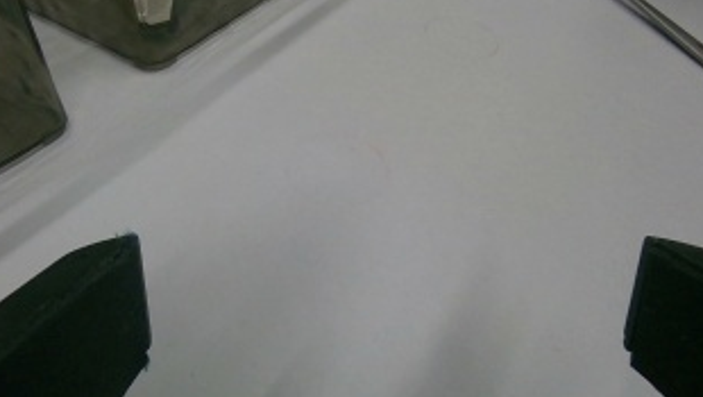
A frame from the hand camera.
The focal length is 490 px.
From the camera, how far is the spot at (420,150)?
0.203 metres.
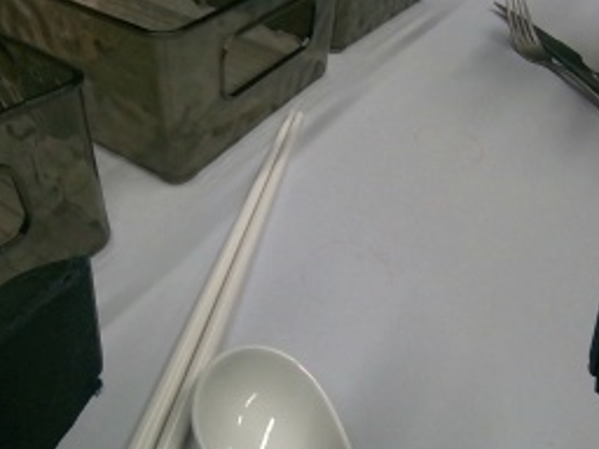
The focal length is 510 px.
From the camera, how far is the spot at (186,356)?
0.184 metres.
